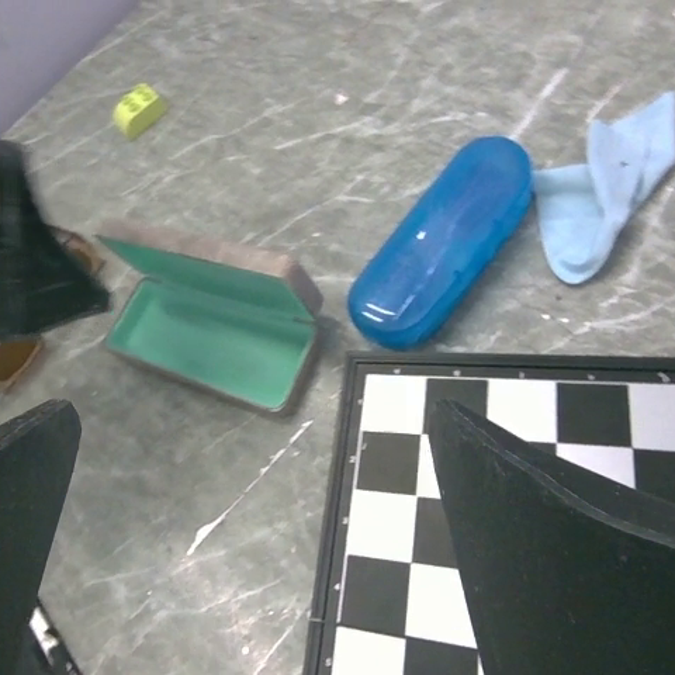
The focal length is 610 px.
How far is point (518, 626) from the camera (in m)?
0.097
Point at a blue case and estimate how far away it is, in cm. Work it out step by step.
Location: (440, 241)
Endpoints: (370, 338), (522, 147)
Size in pixels = sqrt((522 - 370)^2 + (338 - 147)^2) = 244 px
Physical size ≈ 15.8 cm
Distance = focal length * physical size / size in pixels = 610 * 15.8 / 244 = 39.5 cm
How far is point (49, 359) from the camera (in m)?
0.505
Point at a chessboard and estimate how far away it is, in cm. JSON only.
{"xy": [647, 463], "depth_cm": 30.5}
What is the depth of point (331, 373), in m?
0.411
